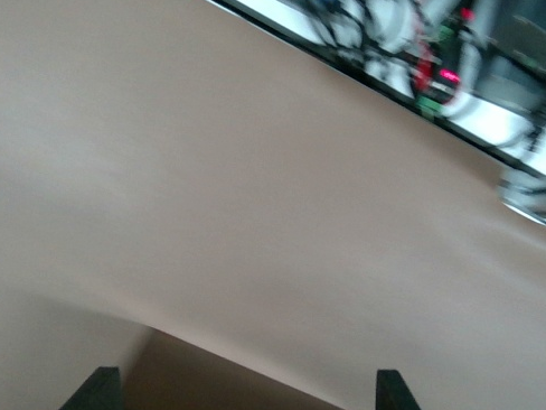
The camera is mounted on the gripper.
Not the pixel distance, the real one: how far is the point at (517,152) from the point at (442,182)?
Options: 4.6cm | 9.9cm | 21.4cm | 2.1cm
9.9cm
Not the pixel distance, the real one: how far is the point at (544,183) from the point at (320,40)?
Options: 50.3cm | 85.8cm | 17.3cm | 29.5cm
29.5cm
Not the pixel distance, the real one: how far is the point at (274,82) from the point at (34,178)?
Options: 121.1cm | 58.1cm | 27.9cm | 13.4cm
27.9cm
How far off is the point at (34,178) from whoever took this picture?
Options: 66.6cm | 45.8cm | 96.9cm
45.8cm
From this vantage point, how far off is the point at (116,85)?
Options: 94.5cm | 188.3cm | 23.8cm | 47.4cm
47.4cm
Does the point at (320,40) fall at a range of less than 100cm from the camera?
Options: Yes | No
Yes
